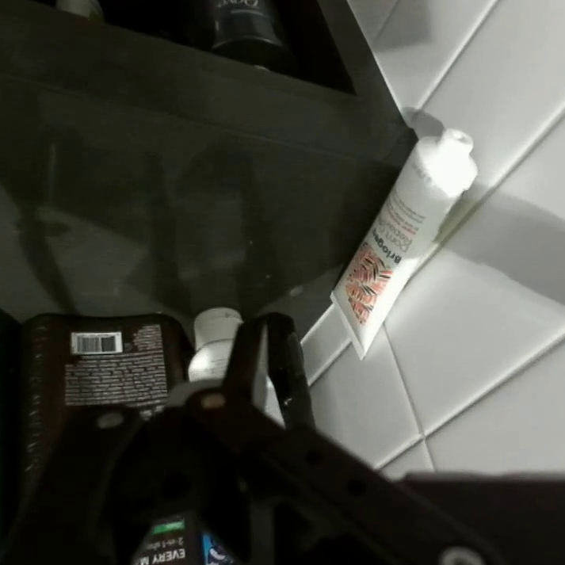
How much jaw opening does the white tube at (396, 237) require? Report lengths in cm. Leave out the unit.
3.1
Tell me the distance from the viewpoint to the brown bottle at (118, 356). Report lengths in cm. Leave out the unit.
30.1
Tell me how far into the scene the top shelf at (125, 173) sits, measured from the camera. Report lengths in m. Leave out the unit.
0.238
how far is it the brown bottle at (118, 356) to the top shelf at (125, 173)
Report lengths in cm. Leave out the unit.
10.7
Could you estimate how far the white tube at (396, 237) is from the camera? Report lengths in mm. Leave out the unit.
267
